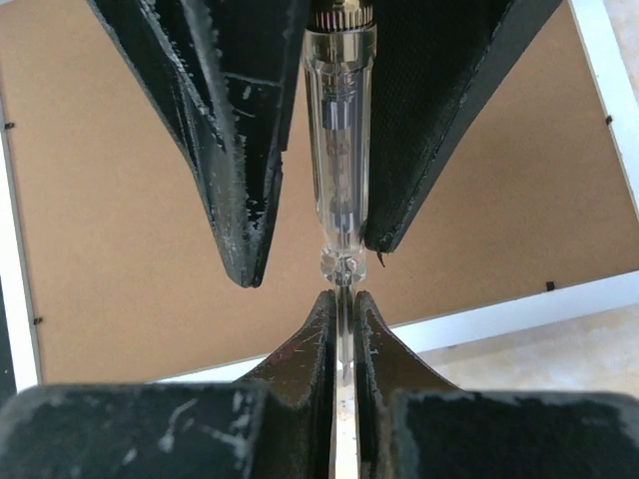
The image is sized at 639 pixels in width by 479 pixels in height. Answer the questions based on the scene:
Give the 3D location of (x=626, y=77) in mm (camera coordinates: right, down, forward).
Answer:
(185, -98, 242)

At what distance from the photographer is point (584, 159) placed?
0.809 ft

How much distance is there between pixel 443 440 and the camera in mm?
31

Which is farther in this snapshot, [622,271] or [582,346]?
[582,346]

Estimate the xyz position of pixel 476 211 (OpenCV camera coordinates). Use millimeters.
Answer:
(98, -18, 260)

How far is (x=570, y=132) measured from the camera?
0.25 m

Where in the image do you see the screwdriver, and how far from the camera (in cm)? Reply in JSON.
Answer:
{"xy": [336, 150], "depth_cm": 9.2}

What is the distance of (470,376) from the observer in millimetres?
271

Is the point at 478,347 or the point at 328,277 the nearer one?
the point at 328,277

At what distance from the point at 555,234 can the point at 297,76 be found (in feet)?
0.77

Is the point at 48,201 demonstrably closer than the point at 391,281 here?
No

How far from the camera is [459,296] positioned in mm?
258

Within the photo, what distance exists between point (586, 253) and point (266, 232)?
0.752 ft

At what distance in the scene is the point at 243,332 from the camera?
0.29 meters

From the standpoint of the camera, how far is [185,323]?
30.2 centimetres

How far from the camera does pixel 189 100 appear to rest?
0.271 feet

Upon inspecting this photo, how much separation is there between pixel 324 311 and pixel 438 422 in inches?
3.50

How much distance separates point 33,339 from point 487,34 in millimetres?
361
